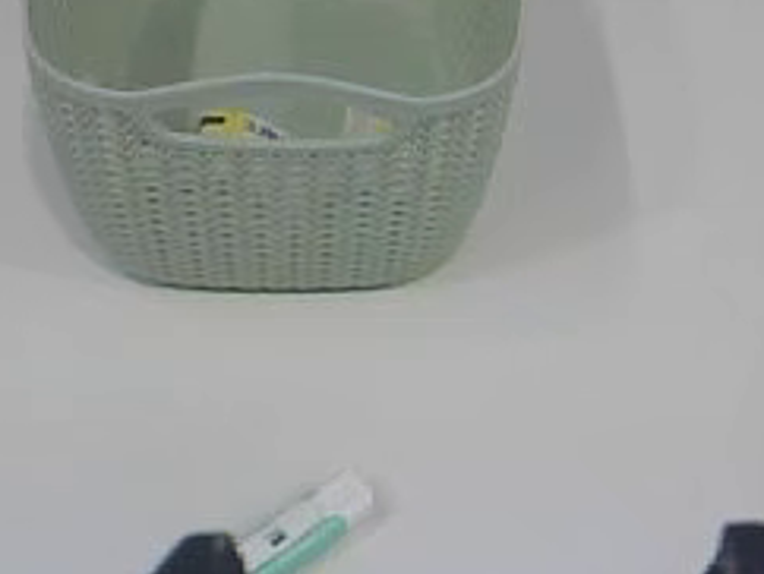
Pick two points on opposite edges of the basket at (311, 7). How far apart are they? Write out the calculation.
True size ≈ 15.7 cm
Edges: (26, 7), (519, 7)
Size in the image = 519 - 26 = 493 px
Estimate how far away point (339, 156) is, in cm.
44.9
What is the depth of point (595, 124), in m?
0.584
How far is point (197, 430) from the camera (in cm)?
46.3
